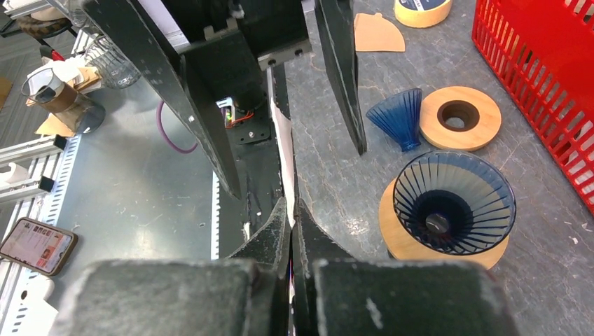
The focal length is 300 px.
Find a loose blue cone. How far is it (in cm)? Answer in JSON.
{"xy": [398, 115], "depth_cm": 45.9}
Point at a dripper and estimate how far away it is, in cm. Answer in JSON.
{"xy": [449, 206], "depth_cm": 31.1}
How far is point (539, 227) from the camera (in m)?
0.40
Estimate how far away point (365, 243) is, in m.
0.45
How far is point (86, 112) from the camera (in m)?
0.70
